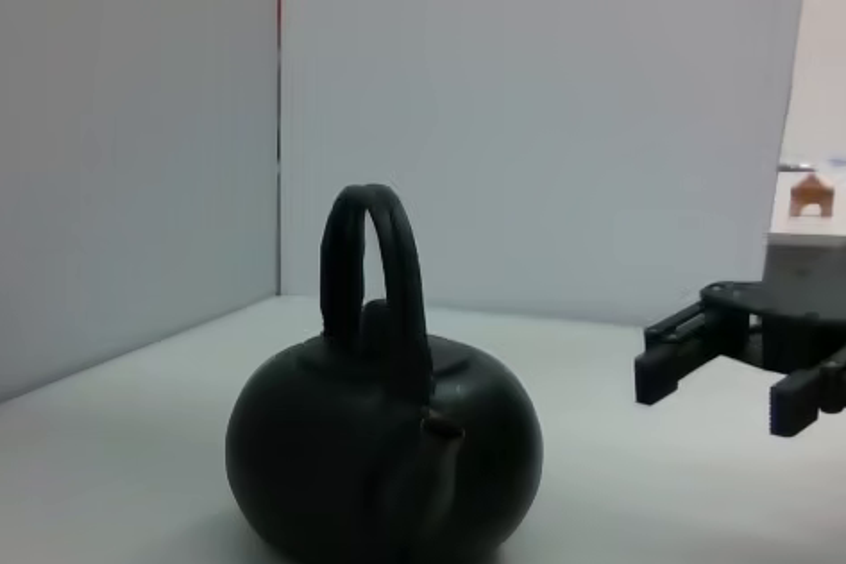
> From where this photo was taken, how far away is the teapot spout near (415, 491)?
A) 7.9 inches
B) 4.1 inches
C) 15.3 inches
C)
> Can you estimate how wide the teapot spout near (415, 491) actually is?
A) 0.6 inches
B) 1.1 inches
B)
